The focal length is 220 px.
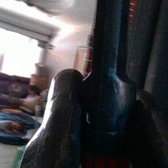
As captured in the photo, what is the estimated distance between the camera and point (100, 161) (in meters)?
0.081

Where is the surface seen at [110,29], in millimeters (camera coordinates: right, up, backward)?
(9, 19, -74)

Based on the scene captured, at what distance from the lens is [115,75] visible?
0.245 ft

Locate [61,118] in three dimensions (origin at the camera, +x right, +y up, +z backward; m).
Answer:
(-0.007, -0.011, -0.067)

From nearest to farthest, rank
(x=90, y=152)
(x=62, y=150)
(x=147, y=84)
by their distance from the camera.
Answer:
(x=62, y=150)
(x=90, y=152)
(x=147, y=84)

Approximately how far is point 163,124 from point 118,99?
0.055ft

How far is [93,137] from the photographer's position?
0.077 m

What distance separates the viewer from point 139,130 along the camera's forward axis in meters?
0.073

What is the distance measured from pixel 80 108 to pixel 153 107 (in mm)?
26

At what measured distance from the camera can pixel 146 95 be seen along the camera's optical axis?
3.33 inches

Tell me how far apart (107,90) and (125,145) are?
0.074 feet

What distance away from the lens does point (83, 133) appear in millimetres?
79

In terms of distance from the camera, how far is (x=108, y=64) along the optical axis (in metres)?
0.075

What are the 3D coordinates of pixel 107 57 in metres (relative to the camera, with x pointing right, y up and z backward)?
(0.008, 0.009, -0.075)

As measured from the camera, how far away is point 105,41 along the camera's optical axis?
74 mm

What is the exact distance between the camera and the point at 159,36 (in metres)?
0.836

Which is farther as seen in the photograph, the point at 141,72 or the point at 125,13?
the point at 141,72

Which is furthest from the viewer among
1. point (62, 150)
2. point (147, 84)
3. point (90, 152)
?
point (147, 84)

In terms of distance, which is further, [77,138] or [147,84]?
[147,84]

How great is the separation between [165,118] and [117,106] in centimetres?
1.6

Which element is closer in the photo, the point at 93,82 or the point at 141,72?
the point at 93,82
